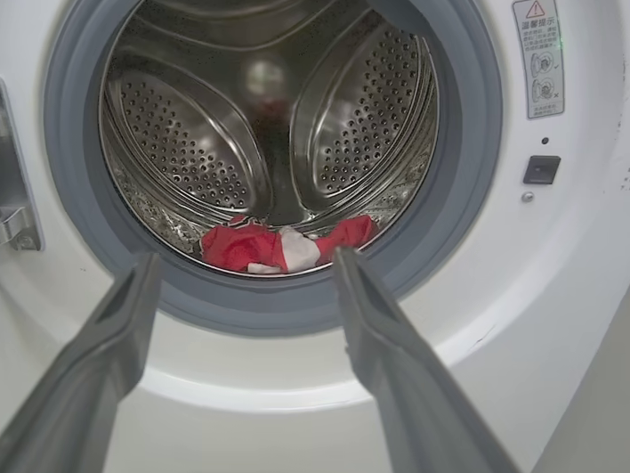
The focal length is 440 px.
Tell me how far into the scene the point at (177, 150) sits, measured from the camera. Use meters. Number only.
0.704

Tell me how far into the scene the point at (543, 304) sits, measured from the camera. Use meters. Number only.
0.395

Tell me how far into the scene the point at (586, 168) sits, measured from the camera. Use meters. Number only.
0.349

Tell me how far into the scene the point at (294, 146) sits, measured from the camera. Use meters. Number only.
0.716

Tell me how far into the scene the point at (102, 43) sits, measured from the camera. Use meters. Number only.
0.281

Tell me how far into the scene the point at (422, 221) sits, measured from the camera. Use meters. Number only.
0.395

